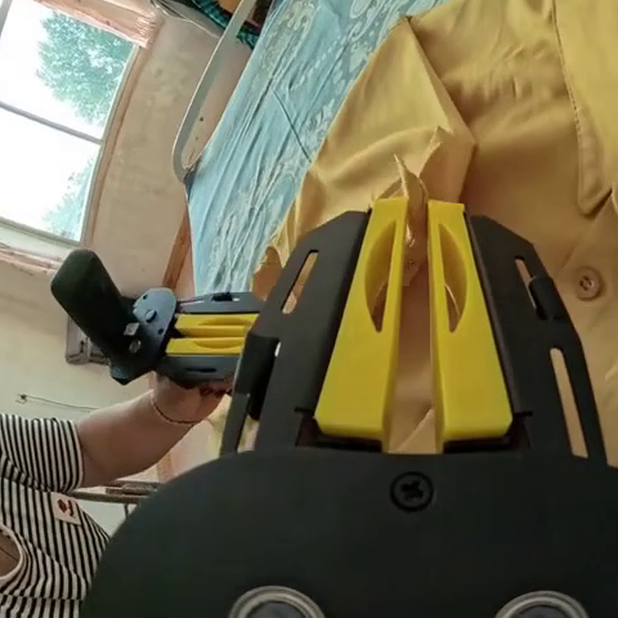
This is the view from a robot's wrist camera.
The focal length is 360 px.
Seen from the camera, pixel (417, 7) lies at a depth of 33.6 cm.
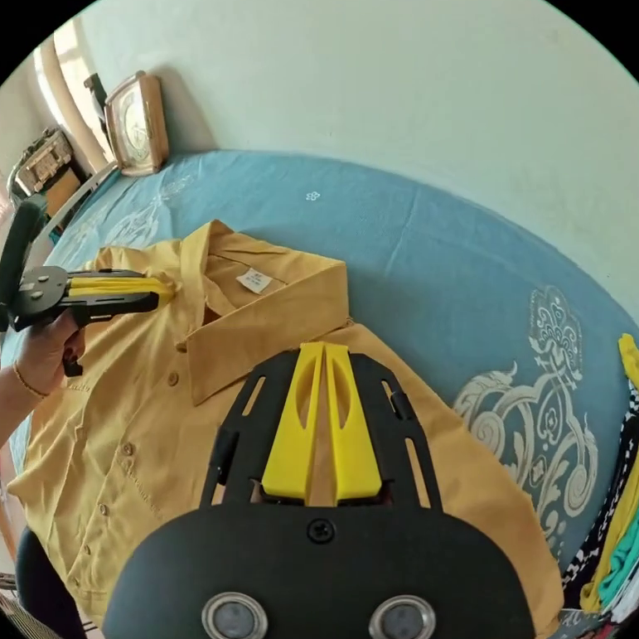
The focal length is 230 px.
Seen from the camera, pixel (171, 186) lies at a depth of 57.6 cm.
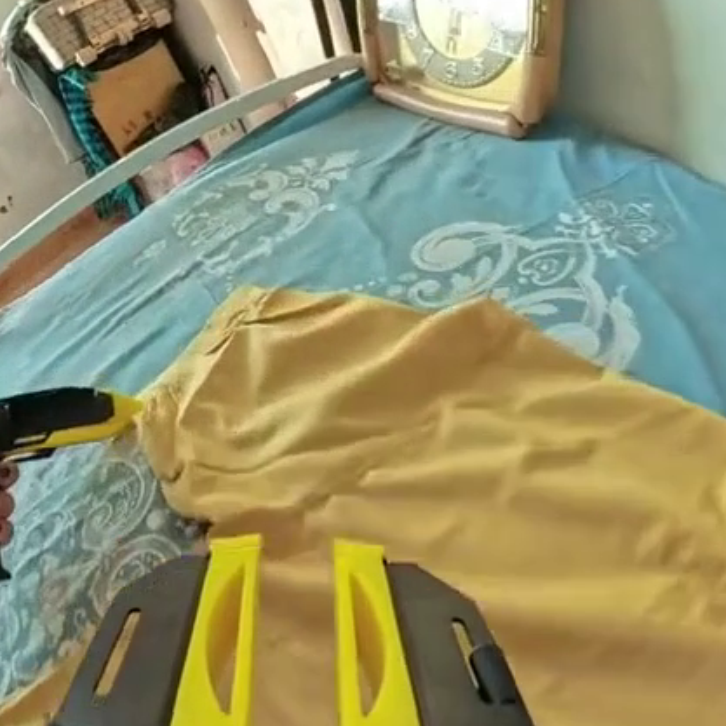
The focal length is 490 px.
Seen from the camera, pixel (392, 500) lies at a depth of 35.2 cm.
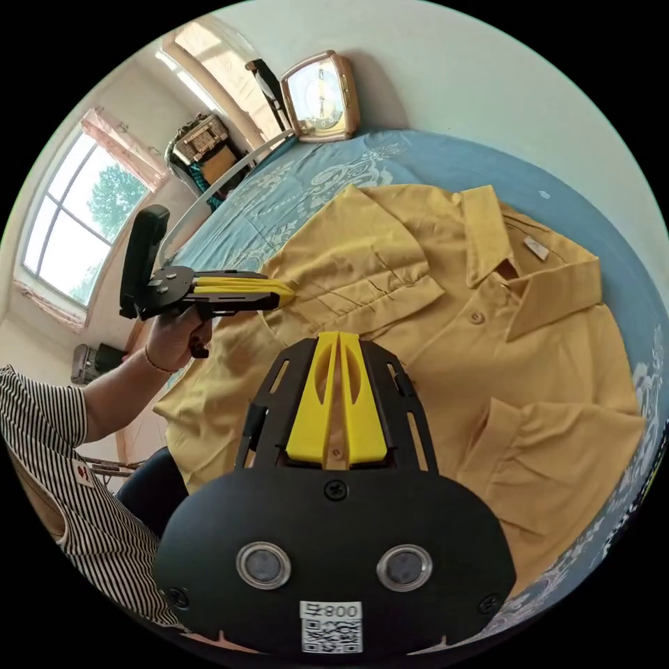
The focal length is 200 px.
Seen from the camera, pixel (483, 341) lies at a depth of 19.2 cm.
